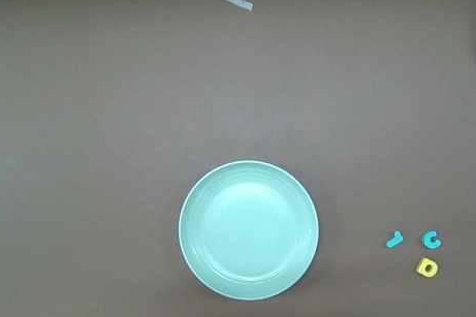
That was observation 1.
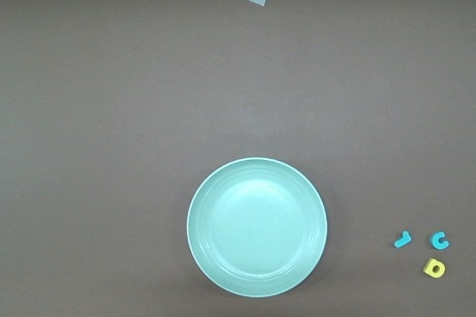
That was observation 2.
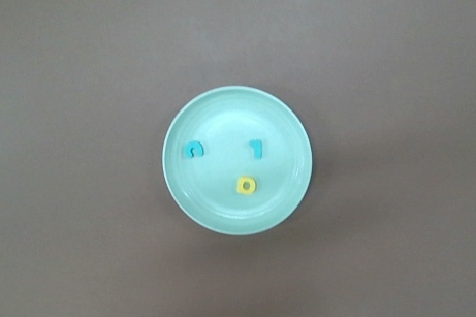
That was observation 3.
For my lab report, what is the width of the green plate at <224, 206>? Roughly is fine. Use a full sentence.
The true width of the green plate at <224, 206> is 0.20 metres.
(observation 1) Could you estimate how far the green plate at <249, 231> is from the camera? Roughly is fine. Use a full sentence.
The green plate at <249, 231> is at a depth of 0.58 metres.
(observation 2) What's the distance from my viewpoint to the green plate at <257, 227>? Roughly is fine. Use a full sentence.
The camera is separated from the green plate at <257, 227> by 0.58 metres.
